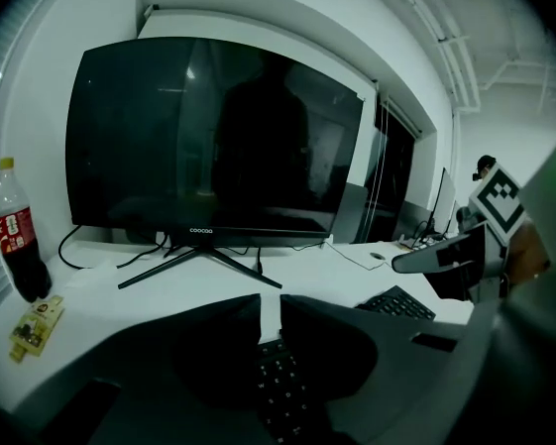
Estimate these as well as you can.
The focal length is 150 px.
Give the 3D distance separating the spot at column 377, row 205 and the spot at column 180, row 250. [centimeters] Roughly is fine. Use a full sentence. Measured point to point, the spot at column 377, row 205 and the spot at column 180, row 250 are 137 centimeters apart.
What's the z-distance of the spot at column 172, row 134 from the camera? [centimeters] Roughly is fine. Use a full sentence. The spot at column 172, row 134 sits 19 centimeters from the camera.
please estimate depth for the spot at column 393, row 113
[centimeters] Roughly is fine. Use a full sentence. In this image, the depth of the spot at column 393, row 113 is roughly 86 centimeters.
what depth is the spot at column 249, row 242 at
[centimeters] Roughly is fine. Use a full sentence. Relative to the camera, the spot at column 249, row 242 sits at a depth of 45 centimeters.
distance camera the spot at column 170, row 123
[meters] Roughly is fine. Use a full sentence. Along the camera's viewing axis, the spot at column 170, row 123 is 0.18 meters out.
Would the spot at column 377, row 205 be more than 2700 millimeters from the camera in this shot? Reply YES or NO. NO.
